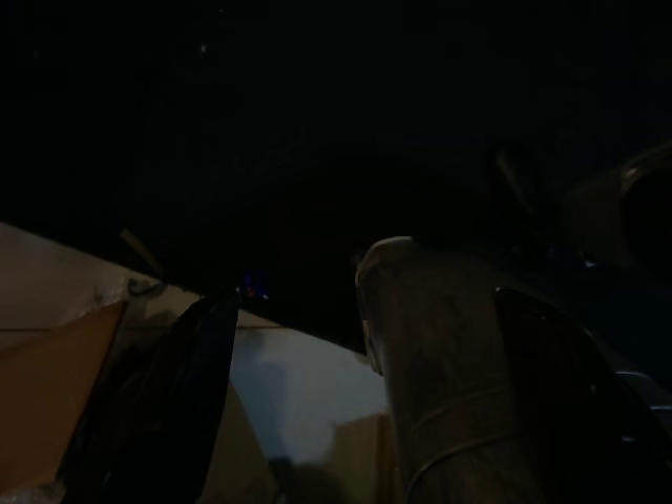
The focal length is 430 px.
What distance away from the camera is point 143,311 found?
0.560 metres

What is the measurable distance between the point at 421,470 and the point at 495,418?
2.2 cm

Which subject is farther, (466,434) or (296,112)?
(296,112)

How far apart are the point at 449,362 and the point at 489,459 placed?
3.1 centimetres

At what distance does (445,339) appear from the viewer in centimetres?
13.1

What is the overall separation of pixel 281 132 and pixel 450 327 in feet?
1.544

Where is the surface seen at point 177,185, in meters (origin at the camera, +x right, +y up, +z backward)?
(-0.212, 0.086, -0.561)

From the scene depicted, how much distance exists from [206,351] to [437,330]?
7.8 centimetres

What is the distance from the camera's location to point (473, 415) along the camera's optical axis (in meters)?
0.105

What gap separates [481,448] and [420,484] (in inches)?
0.71

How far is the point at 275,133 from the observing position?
1.827ft

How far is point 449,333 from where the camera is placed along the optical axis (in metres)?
0.133

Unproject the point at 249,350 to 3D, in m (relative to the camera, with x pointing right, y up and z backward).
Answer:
(-0.125, -0.137, -0.593)

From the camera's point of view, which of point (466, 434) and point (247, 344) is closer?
point (466, 434)

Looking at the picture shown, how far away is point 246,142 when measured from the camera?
0.557 metres

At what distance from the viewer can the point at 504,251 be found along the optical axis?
60.8 centimetres

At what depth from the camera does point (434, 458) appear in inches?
4.06

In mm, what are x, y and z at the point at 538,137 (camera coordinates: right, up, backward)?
(271, 156, -582)

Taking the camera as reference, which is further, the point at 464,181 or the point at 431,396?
the point at 464,181

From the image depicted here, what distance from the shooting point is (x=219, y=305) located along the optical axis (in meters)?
0.096
